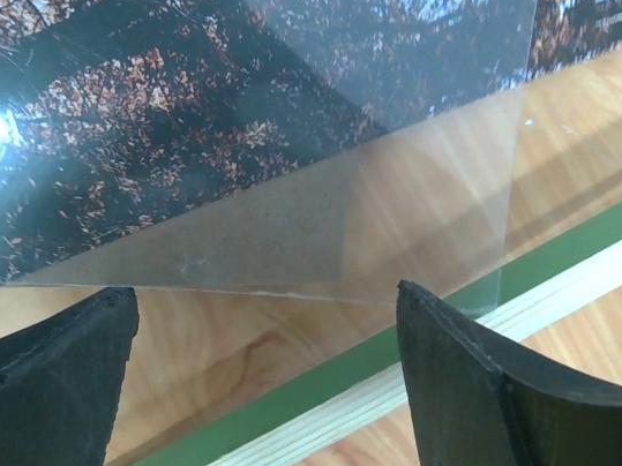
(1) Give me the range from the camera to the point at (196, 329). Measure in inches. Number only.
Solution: 6.6
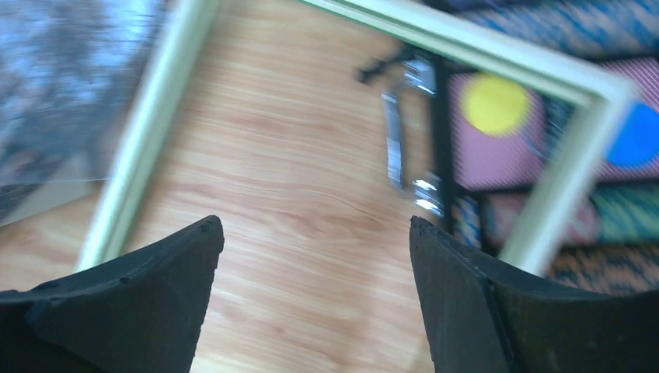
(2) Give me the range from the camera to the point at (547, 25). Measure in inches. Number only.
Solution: 9.7
